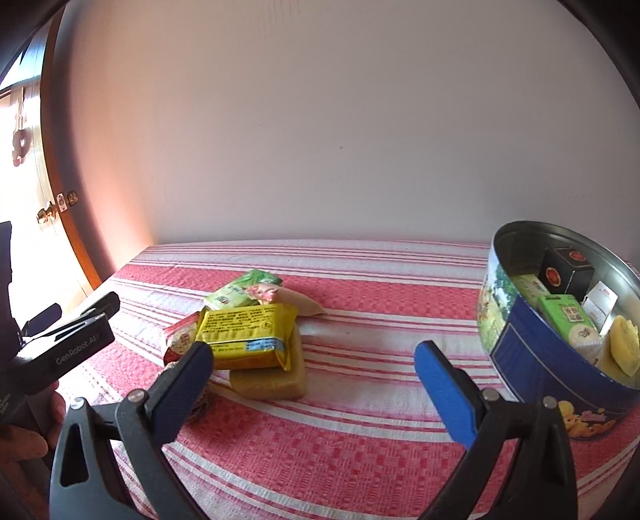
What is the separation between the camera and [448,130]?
9.73 inches

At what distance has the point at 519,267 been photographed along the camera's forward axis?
0.239 meters

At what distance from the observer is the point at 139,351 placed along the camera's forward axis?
0.217 m

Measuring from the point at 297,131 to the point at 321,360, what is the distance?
30.1cm

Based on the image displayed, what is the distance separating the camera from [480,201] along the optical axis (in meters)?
0.282

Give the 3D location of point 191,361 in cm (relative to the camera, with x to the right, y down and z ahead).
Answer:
(-4.9, 3.5, 8.6)

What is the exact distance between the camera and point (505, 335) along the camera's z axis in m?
0.137

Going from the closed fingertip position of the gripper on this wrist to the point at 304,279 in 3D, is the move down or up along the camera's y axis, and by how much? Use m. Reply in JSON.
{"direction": "up", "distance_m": 0.029}

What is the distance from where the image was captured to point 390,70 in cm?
22.4

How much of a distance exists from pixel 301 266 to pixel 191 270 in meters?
0.183

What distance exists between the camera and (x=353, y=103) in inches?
10.51

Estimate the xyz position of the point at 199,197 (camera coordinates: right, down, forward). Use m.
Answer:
(-0.217, -0.145, 0.420)

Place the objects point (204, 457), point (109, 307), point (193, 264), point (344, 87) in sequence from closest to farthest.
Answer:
point (204, 457), point (109, 307), point (344, 87), point (193, 264)

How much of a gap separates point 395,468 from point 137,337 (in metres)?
0.297

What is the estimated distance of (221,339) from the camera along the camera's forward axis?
163mm

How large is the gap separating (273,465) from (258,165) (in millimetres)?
382

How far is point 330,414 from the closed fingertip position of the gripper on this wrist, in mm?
66

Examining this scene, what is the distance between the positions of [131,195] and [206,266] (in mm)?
355

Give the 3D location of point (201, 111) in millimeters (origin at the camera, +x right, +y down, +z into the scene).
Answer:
(-191, -278, 322)

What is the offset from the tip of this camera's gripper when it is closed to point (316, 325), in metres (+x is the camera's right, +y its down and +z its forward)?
(0.003, 0.013, 0.099)

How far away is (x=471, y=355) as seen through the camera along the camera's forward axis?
166 mm

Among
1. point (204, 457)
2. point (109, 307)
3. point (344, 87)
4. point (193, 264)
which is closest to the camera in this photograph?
point (204, 457)

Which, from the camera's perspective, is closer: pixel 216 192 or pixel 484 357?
pixel 484 357

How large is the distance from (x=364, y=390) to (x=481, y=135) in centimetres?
33.9

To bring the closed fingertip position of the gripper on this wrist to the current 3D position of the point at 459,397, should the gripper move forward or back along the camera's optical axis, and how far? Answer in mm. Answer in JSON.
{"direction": "back", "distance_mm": 65}

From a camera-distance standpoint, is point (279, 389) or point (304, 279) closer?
point (279, 389)

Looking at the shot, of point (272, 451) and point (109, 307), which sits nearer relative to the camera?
point (272, 451)
